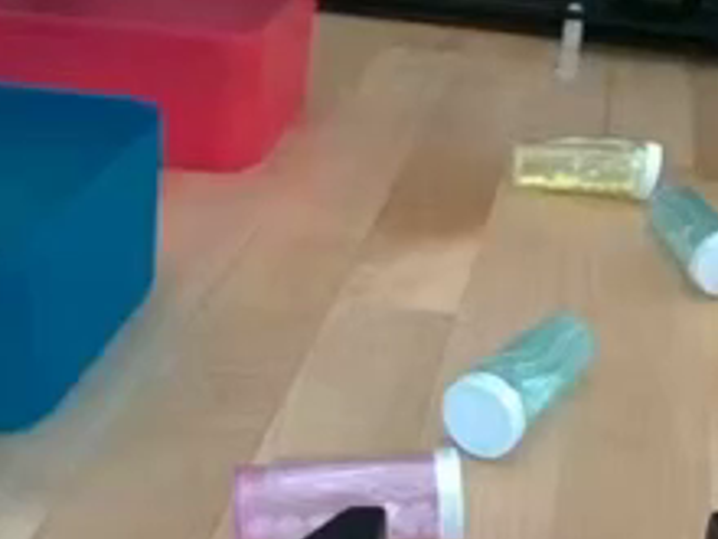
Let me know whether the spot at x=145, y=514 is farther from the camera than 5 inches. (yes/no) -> yes
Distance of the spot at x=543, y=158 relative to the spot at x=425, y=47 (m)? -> Approximately 0.220 meters.
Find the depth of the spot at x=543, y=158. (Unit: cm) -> 50.2 centimeters, roughly.
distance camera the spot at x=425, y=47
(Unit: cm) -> I'd estimate 69.8 centimeters.
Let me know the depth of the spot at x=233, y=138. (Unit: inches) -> That's 19.9 inches.
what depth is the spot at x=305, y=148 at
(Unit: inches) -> 21.4 inches.
